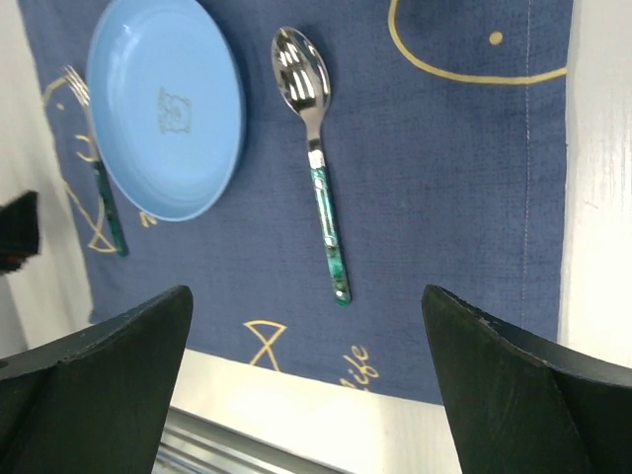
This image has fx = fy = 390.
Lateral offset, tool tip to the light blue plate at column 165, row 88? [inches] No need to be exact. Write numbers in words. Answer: Left: five inches.
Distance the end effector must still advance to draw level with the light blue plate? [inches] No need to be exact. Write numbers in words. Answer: Ten inches.
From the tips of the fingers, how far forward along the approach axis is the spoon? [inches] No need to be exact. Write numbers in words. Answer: Seven inches.
